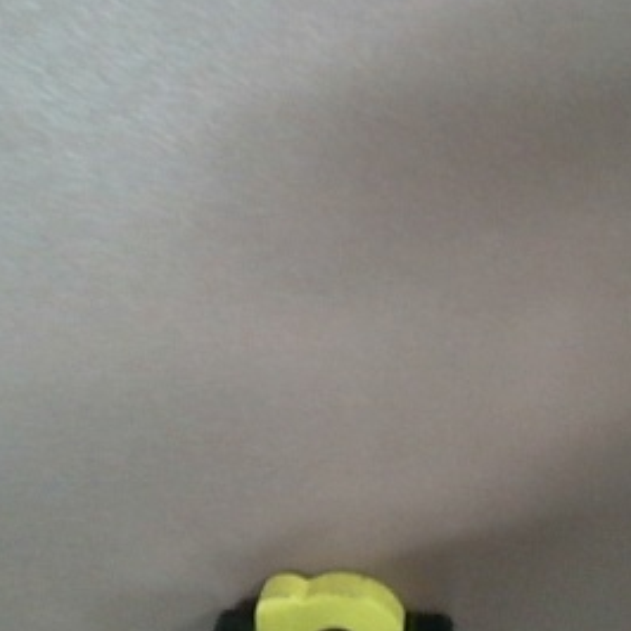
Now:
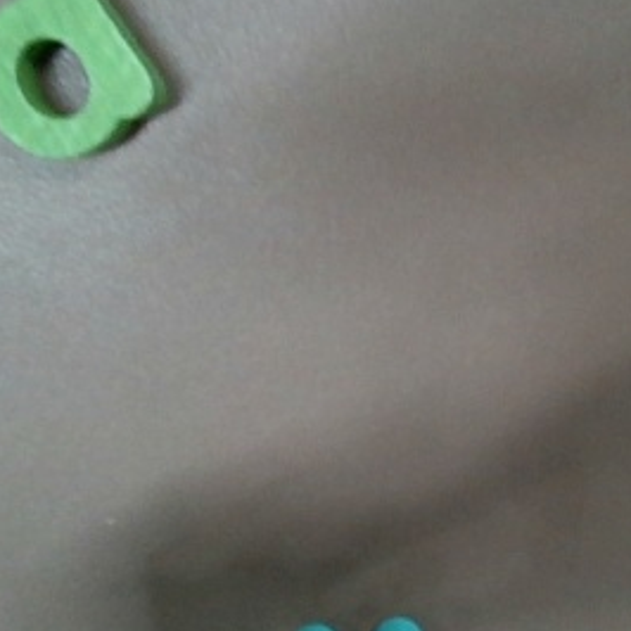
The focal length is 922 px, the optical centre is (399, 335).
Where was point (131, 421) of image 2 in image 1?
out of view
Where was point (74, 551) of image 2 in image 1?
out of view
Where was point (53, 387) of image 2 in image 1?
out of view
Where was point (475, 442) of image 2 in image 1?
[173, 623]
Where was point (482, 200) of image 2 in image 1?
[198, 399]
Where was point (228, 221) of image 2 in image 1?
out of view
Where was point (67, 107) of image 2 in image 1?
out of view
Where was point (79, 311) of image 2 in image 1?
out of view
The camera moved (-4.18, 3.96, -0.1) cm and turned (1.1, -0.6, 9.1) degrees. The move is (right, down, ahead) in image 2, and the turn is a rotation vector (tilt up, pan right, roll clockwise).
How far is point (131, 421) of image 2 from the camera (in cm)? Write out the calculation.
Same point in image 1: out of view, so can't triangulate
Depth by eye ≈ 15.9 cm
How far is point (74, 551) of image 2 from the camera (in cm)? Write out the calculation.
Same point in image 1: out of view, so can't triangulate
Depth by eye ≈ 16.5 cm
